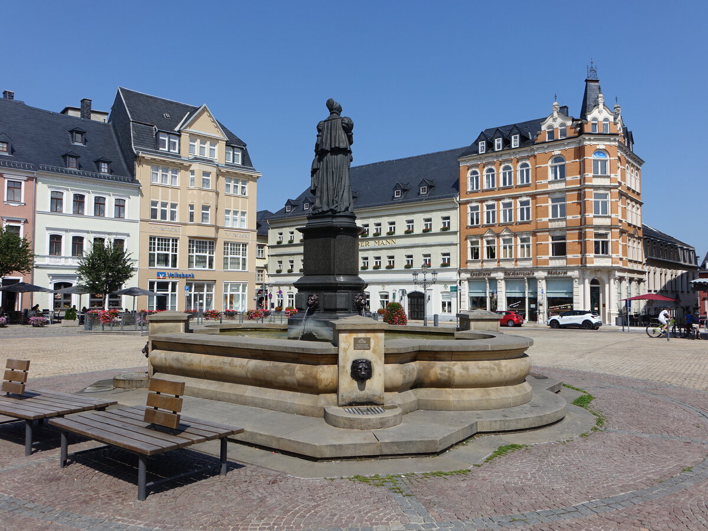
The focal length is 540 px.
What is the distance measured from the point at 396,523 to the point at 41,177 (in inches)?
1743

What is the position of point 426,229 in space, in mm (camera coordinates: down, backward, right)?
(-3499, -52281, 7026)

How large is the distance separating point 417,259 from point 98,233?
92.1 ft

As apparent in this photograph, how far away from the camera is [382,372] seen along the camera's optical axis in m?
7.23

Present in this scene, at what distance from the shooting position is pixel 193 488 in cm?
517

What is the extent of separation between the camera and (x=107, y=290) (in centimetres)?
3747

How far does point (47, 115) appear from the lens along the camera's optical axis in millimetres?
45688

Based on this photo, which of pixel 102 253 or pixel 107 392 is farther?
pixel 102 253

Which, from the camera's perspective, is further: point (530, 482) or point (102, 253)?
point (102, 253)

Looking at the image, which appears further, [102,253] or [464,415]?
[102,253]

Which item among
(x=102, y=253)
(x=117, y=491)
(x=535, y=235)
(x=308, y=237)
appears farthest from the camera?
(x=535, y=235)

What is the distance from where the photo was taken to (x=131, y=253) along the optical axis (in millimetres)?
42031

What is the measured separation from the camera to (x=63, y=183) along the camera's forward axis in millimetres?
41656

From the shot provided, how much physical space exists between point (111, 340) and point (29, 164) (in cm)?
2296

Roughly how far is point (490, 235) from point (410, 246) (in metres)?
7.91

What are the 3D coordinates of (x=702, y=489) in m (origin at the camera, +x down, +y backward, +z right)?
(2.19, -5.29, 3.40)

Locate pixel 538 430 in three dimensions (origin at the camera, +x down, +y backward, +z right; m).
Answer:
(2.25, -7.40, 2.52)

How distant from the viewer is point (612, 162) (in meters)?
43.3

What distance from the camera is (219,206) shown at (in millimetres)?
49719

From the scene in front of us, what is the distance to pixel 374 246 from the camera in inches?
2192

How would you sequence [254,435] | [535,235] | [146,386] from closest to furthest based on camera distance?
[254,435], [146,386], [535,235]

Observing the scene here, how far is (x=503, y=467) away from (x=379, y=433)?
143cm

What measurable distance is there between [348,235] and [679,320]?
159 ft
